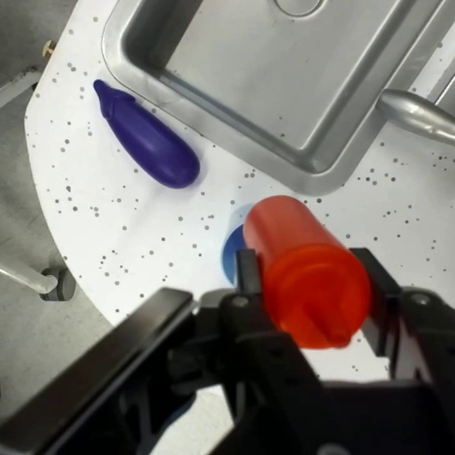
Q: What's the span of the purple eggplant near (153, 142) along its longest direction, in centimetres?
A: 7.9 cm
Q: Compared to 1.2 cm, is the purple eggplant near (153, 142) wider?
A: yep
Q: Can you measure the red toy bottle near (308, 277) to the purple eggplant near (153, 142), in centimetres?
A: 17.5 cm
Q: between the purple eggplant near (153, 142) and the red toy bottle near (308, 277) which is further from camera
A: the purple eggplant
